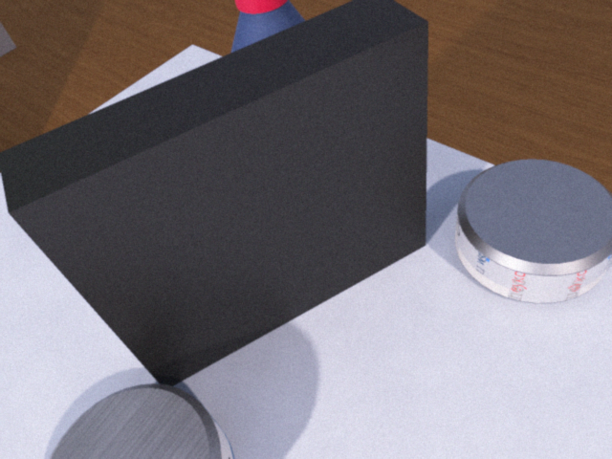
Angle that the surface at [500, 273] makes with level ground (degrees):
90°
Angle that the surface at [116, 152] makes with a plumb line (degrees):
90°
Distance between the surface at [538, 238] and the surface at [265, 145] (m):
0.156 m
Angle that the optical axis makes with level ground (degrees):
49°
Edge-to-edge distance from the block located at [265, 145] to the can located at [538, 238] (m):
0.017 m
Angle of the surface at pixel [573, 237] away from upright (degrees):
90°
